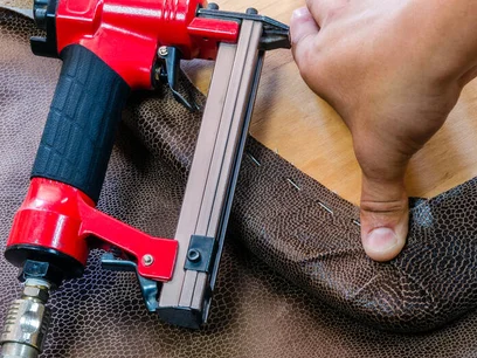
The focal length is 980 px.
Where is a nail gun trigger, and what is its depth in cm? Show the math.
Pixel: (173, 75)
Edges: (161, 47), (189, 110)
Size in the image = √((189 - 161)² + (110 - 47)²) = 69 px
Real size ≈ 4.4 cm
Distance from the camera = focal length · real size / size in the image = 980 · 4.4 / 69 = 62.5 cm
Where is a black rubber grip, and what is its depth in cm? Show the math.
Pixel: (82, 122)
Edges: (71, 185), (92, 53)
Size in the image = √((92 - 71)² + (185 - 53)²) = 134 px
Real size ≈ 8.1 cm
Distance from the camera = focal length · real size / size in the image = 980 · 8.1 / 134 = 59.2 cm
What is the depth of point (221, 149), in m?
0.604
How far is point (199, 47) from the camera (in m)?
0.640
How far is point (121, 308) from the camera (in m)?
0.613
